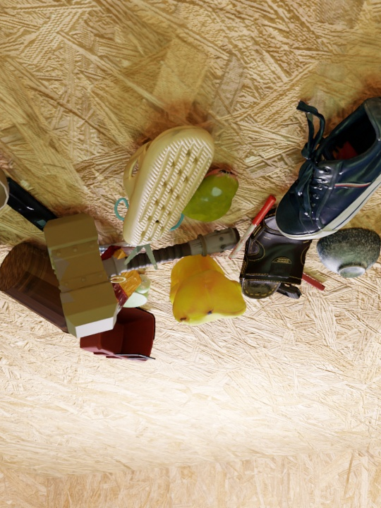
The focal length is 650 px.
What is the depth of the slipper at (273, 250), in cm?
114.5
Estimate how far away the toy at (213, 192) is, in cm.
100.6
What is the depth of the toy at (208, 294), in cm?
116.4
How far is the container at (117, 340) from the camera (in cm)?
143.2
